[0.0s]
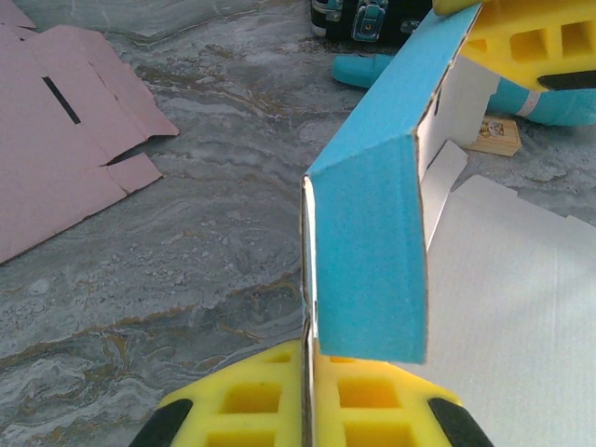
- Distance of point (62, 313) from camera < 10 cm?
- no
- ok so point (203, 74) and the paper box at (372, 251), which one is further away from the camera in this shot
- point (203, 74)
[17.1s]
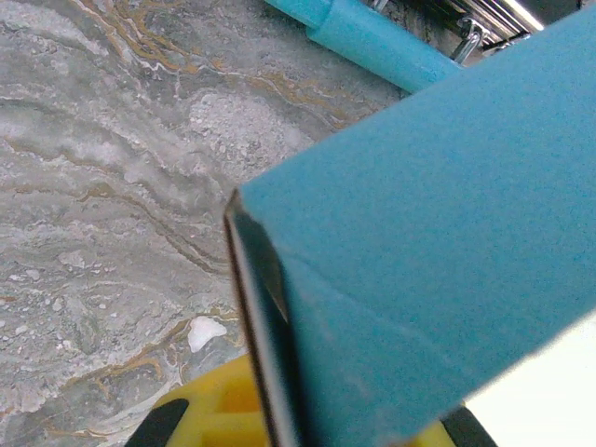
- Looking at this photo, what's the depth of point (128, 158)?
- 17.8 cm
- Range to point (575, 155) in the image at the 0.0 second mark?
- 31.9 cm
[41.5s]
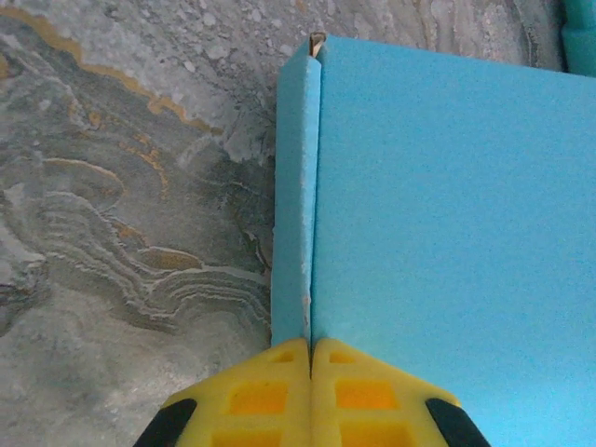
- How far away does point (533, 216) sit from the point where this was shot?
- 11.4 cm
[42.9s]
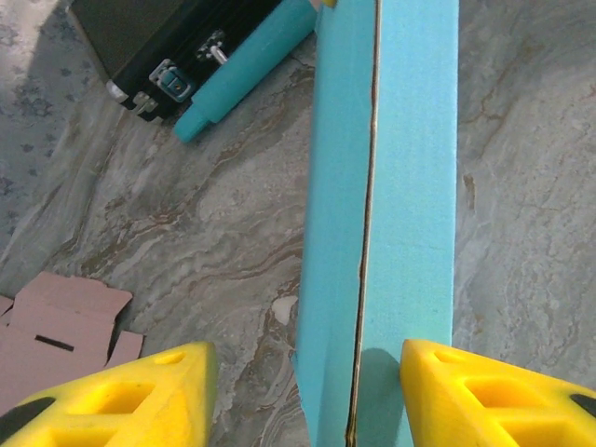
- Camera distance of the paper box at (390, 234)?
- 10.2 cm
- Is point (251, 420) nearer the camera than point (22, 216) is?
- yes
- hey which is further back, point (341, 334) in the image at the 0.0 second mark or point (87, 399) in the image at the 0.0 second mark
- point (87, 399) in the image at the 0.0 second mark
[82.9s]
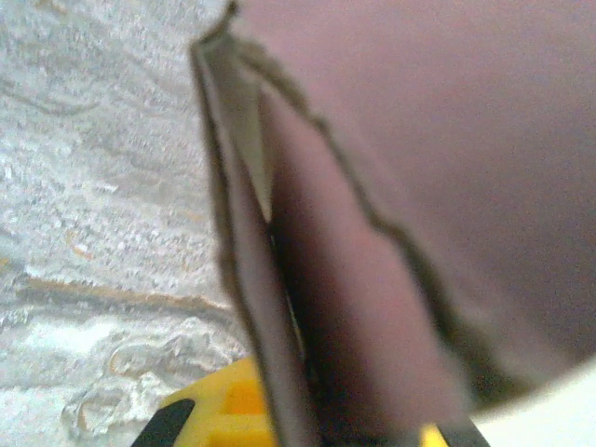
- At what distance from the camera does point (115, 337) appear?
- 16.5 cm
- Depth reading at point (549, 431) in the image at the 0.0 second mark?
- 20.5 cm
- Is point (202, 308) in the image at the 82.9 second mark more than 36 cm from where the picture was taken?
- no
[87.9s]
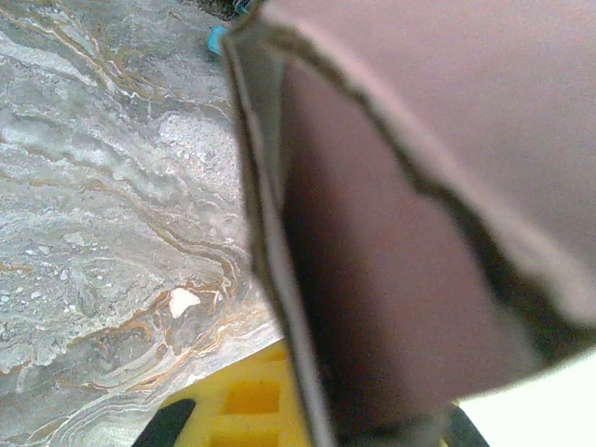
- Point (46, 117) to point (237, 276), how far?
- 15.7 cm
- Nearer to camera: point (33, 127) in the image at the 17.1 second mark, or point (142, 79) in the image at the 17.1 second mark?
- point (33, 127) in the image at the 17.1 second mark
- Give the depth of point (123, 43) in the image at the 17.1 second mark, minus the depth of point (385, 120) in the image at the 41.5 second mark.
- 7.9 cm
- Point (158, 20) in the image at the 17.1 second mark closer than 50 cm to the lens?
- yes
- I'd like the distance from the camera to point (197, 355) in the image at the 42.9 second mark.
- 8.1 cm
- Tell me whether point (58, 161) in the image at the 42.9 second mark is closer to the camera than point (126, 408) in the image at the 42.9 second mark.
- no
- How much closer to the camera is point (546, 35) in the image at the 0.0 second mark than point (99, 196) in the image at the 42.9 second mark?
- 30.0 cm
